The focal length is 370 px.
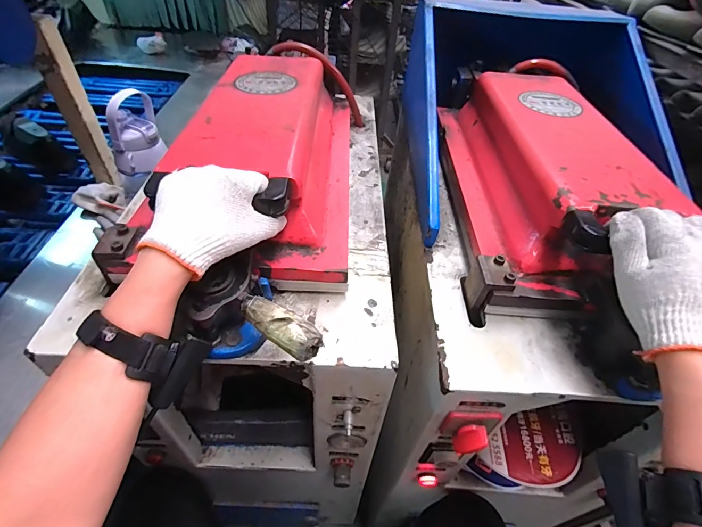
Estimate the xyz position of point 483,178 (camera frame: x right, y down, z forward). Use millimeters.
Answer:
(207, -134, 575)

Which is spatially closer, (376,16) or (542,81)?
(542,81)

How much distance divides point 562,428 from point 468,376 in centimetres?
38.8

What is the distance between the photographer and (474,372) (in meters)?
0.401

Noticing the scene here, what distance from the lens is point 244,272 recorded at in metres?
0.388

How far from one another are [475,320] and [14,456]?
428 millimetres

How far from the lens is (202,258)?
325mm

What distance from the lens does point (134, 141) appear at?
0.692 meters

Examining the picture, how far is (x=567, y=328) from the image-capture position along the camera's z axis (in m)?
0.448

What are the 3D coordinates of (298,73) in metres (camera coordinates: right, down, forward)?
(-0.091, -0.332, 0.634)

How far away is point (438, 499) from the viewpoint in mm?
675

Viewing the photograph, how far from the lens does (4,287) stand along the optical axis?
64.3 centimetres

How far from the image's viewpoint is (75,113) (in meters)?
0.681

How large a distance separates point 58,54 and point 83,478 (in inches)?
27.69

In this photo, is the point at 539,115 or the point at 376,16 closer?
the point at 539,115

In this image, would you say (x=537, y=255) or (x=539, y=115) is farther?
(x=539, y=115)

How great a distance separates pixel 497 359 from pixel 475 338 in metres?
0.032

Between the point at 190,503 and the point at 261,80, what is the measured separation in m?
0.693

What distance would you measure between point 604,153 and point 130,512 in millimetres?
866

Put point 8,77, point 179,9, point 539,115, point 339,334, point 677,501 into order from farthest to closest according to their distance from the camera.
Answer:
point 179,9
point 8,77
point 539,115
point 339,334
point 677,501

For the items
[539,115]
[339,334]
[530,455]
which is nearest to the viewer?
[339,334]

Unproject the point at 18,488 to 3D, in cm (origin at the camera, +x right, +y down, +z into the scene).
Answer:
(-21.4, 14.5, 24.0)

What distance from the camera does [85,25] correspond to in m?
1.448
